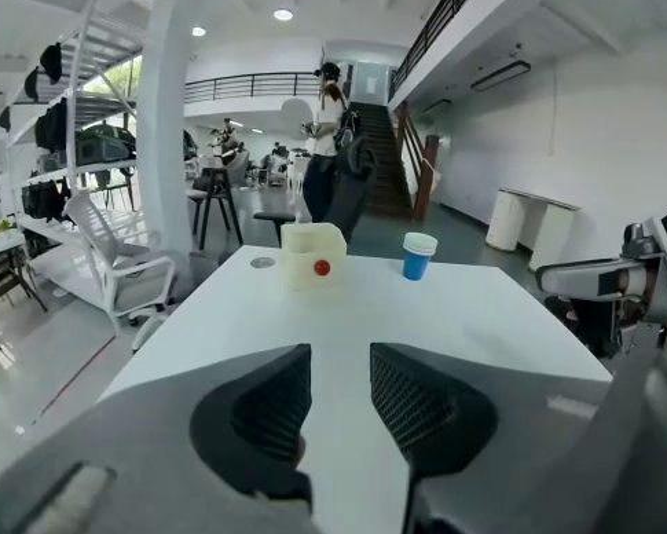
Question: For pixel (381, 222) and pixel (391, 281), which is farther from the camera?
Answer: pixel (381, 222)

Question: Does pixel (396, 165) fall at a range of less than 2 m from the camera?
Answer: nope

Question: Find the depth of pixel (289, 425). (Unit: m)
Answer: 0.08 m

